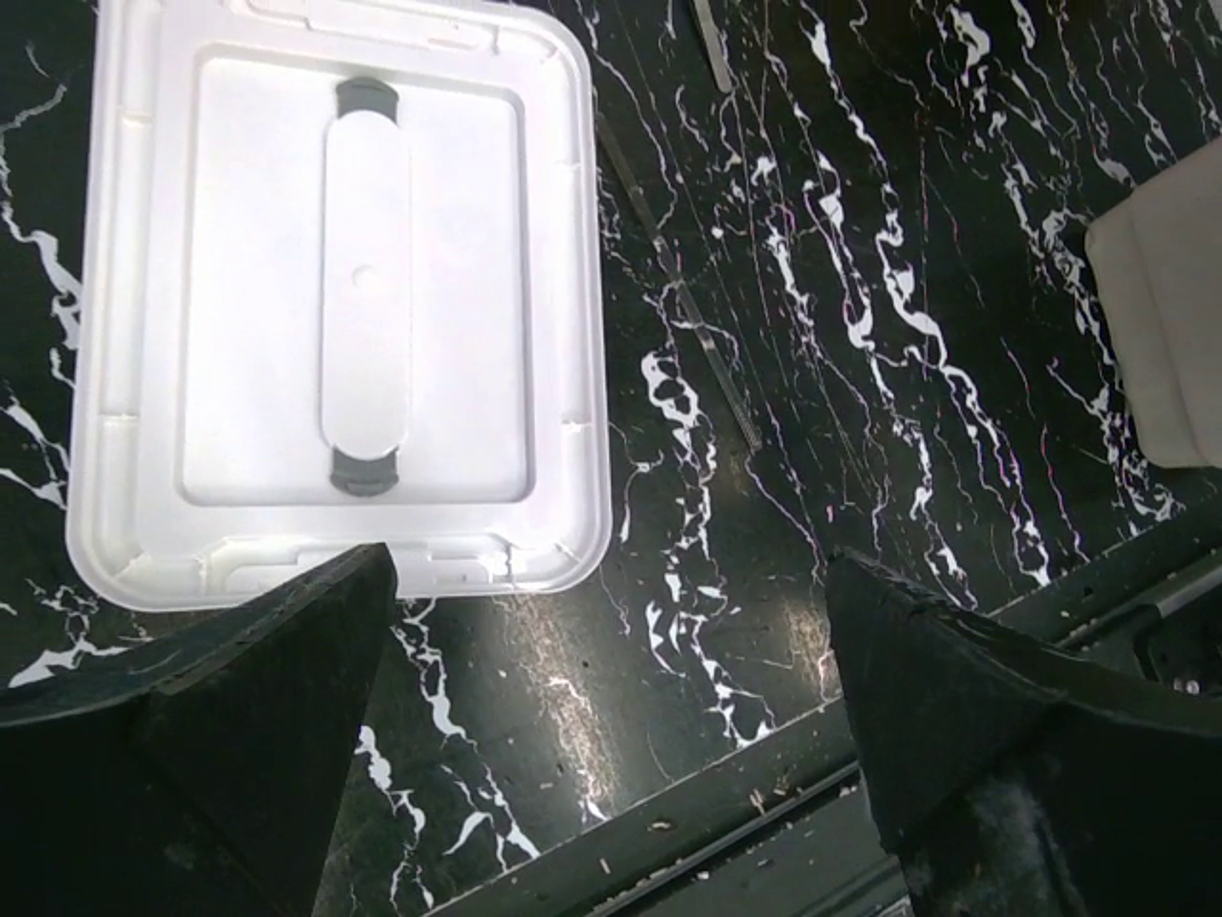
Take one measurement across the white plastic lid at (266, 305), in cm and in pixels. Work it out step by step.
Real span ≈ 21.9 cm
Opposite edges: (86, 305), (600, 305)
Apparent span = 600 − 86 = 514 px
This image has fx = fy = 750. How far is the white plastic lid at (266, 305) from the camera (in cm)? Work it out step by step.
Depth = focal length × real span ÷ apparent span = 750 × 21.9 ÷ 514 = 32.0 cm
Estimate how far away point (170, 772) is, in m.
0.075
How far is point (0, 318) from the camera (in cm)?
30.0
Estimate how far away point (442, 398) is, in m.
0.347
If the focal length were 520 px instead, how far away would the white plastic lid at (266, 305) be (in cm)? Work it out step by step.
Depth = focal length × real span ÷ apparent span = 520 × 21.9 ÷ 514 = 22.2 cm
